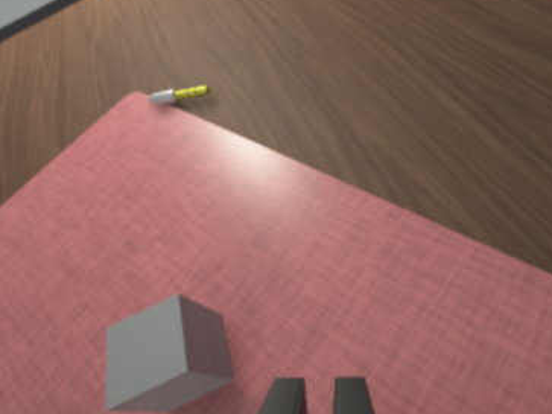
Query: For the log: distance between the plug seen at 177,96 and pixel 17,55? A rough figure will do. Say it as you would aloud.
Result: thirty-three centimetres
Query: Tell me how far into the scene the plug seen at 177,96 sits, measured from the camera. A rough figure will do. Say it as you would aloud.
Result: thirty-one centimetres
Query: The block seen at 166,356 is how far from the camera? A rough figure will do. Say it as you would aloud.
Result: fourteen centimetres
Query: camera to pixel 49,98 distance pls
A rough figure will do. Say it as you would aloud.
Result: forty-two centimetres
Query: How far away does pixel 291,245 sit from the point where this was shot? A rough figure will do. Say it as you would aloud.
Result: nineteen centimetres
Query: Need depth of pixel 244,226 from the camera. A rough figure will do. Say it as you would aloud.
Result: twenty-one centimetres
